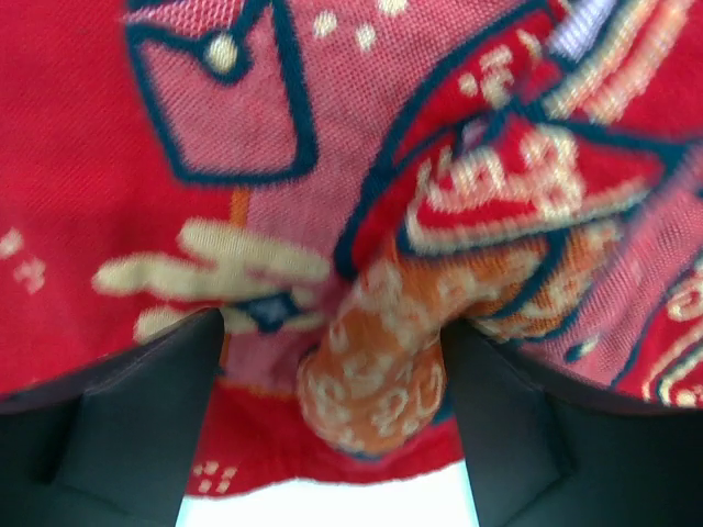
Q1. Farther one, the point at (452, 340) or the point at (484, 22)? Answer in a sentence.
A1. My answer is the point at (452, 340).

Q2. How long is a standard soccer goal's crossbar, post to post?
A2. A standard soccer goal is 7.32 metres wide between the posts.

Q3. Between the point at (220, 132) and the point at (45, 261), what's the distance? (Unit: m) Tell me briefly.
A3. About 0.071m, straight-line.

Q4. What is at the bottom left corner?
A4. It is a dark gripper finger.

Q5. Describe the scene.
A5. A close-up view shows red and pink patterned fabric with cream, orange and dark blue designs. Two dark gripper fingers reach in from the lower left and lower right. A bright white patch shows between them at the bottom.

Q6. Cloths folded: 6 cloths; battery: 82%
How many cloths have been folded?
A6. 6 cloths

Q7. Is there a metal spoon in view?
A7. No, there is no metal spoon in view.

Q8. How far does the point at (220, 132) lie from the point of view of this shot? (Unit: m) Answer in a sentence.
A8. The camera is 0.117m from the point at (220, 132).

